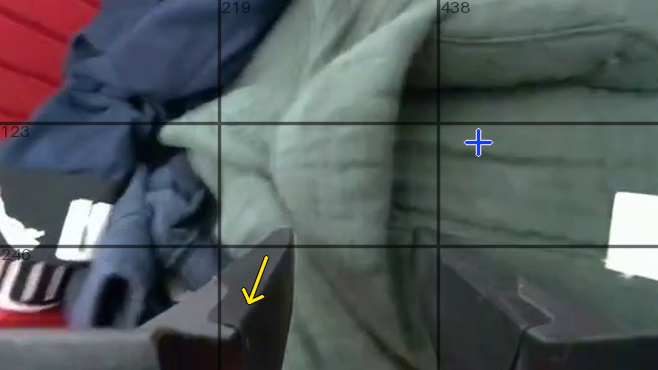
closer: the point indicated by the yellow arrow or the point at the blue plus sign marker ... The point indicated by the yellow arrow
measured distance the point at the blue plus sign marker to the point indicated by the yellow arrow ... 0.086 metres
